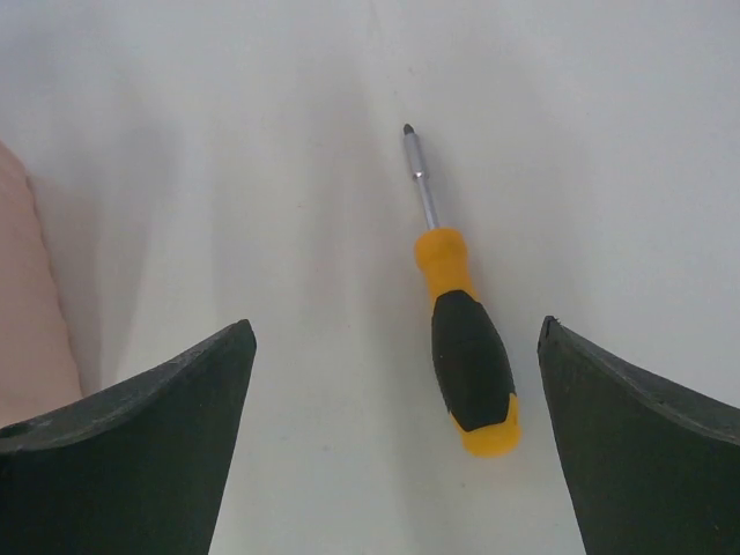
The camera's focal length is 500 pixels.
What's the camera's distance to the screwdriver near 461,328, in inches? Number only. 7.8
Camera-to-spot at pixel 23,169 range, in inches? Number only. 13.4
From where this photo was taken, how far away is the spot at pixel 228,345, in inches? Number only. 5.1
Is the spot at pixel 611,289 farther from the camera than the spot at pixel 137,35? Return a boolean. false
